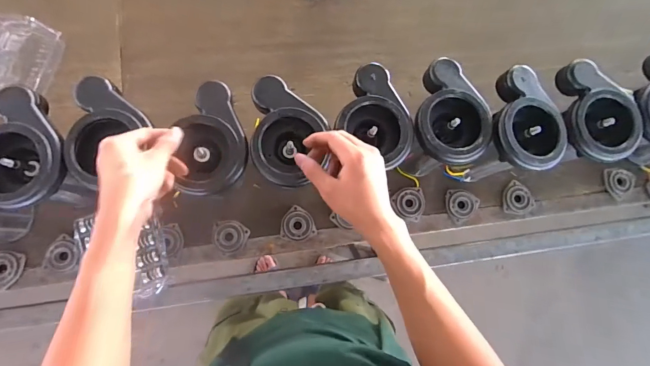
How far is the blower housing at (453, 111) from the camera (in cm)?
56.4
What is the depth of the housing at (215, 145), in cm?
51.3
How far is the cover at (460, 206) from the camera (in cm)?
70.6
